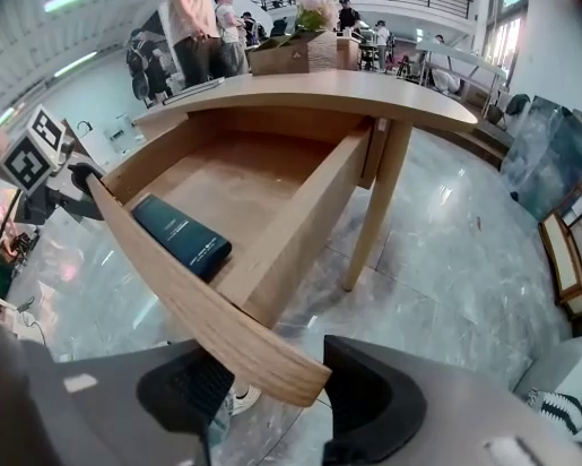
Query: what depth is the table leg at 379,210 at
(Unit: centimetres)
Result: About 27.5 cm
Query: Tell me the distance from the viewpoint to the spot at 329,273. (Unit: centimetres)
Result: About 49.9 cm
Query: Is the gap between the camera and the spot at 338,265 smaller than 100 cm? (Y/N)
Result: Y
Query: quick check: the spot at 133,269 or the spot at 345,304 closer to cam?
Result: The spot at 345,304
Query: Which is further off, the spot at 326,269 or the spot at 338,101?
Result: The spot at 326,269
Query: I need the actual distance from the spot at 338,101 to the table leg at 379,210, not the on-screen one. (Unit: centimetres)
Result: About 18.9 cm
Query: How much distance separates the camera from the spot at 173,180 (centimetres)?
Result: About 25.3 cm
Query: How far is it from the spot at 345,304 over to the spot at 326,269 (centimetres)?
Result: About 11.9 cm
